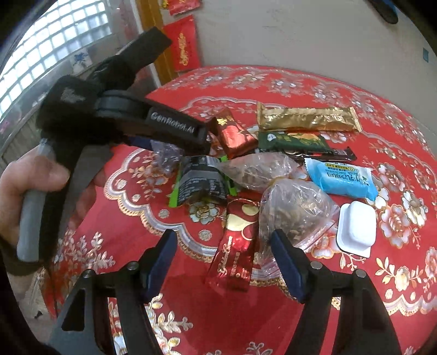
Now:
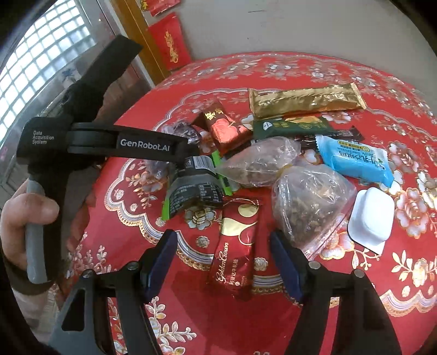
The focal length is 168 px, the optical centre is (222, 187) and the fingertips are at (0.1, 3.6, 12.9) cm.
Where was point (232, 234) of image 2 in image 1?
[236, 229]
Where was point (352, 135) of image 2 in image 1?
[346, 154]
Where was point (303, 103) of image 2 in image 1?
[305, 121]
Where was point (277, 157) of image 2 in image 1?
[273, 167]
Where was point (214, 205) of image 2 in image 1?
[220, 201]
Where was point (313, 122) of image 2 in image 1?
[312, 139]
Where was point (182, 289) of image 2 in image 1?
[181, 279]
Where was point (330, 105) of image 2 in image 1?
[329, 125]
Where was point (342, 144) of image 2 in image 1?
[329, 166]
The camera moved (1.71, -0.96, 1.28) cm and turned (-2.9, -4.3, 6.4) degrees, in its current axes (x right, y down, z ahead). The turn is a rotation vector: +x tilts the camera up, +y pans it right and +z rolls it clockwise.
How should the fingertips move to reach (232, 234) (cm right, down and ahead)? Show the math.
Same point in image 1: (236, 229)
Lens distortion: small
With the camera's turn undone = (236, 229) rotated by (2.9, 4.3, -6.4) degrees = (253, 218)
Shift in x = 253 - 232 = 21 px
Pixels from centre = 253 - 222 = 31 px
Depth = (focal length * move right - pixels from centre * move ahead) / shift = (168 * 1.71 - 31 * 1.28) / 21 = (287.28 - 39.68) / 21 = 247.6 / 21 = 11.8 cm
Right of the camera = (x - centre x) * depth / focal length = (232 - 222) * 11.8 / 168 = 0.7 cm
Down from the camera = (y - centre y) * depth / focal length = (234 - 187) * 11.8 / 168 = 3.3 cm
From the fingertips = (right, down, depth) - fingertips = (0.7, 3.3, 11.8) - (0.1, 3.6, 12.9) = (0.6, -0.3, -1.1) cm
Between the fingers? yes
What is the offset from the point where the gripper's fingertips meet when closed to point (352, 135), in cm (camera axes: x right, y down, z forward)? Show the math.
Same point in image 1: (346, 154)
Lens distortion: too large to triangulate
Depth by eye: about 13.9 cm
Right of the camera: about 14.5 cm
Down from the camera: about -5.9 cm
From the fingertips = (right, down, depth) - fingertips = (14.5, -5.9, 13.9) - (0.1, 3.6, 12.9) = (14.4, -9.5, 1.0) cm
Between the fingers? no
